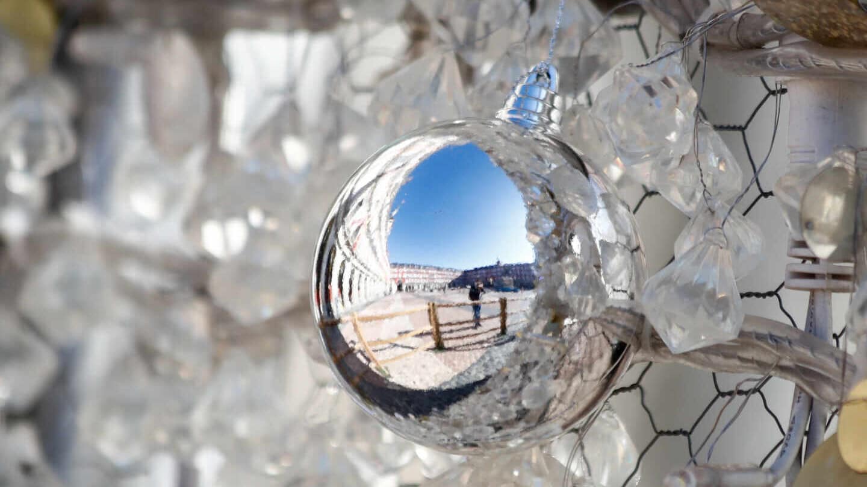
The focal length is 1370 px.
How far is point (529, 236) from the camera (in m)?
0.311
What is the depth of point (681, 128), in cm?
35.0
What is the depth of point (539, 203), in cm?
31.5
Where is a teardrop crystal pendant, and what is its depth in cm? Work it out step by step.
Position in the image: (695, 297)
Endpoints: (674, 352), (721, 231)
Size in the image = √((721 - 674)² + (352 - 231)²) = 130 px
True size ≈ 3.0 cm
Distance from the camera = focal length × true size / size in the image = 1370 × 3.0 / 130 = 31.6 cm
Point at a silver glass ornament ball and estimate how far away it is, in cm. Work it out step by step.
Position in the image: (478, 280)
Endpoints: (435, 447), (538, 67)
Size in the image = √((538 - 435)² + (447 - 67)²) = 394 px
True size ≈ 9.1 cm
Distance from the camera = focal length × true size / size in the image = 1370 × 9.1 / 394 = 31.6 cm
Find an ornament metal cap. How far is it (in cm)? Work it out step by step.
Position in the image: (535, 100)
Endpoints: (522, 126), (553, 66)
Size in the image = √((553 - 522)² + (126 - 66)²) = 68 px
True size ≈ 1.7 cm
Distance from the camera = focal length × true size / size in the image = 1370 × 1.7 / 68 = 34.2 cm
